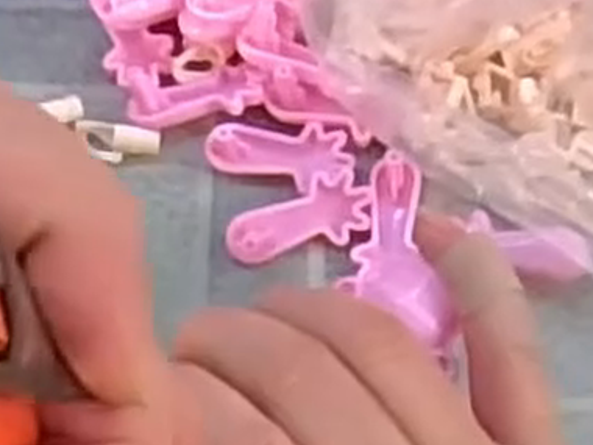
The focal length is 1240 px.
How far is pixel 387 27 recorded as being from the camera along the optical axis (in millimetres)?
348

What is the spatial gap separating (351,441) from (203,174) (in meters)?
0.122

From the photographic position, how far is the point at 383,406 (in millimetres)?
252

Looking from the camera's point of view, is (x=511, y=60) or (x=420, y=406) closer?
(x=420, y=406)

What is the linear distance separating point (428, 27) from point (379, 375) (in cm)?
12.8

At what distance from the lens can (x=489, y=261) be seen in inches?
10.94

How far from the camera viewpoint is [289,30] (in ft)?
1.142

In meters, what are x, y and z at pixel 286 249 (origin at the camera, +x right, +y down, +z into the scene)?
(-0.003, 0.007, 0.337)

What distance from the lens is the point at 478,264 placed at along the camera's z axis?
0.278 m

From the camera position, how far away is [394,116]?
1.109ft

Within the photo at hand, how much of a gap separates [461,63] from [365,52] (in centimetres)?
2.6

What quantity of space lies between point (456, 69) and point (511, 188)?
0.035m

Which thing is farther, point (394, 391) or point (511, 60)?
point (511, 60)

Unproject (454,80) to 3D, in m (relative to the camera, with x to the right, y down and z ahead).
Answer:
(0.043, -0.038, 0.336)

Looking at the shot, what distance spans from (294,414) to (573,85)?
144 mm

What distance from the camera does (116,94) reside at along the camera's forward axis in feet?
1.157

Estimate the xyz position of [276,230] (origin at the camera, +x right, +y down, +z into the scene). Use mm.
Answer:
(-5, 2, 336)

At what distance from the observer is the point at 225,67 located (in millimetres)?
354

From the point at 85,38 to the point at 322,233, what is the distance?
0.311ft

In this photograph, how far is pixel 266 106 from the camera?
0.348m
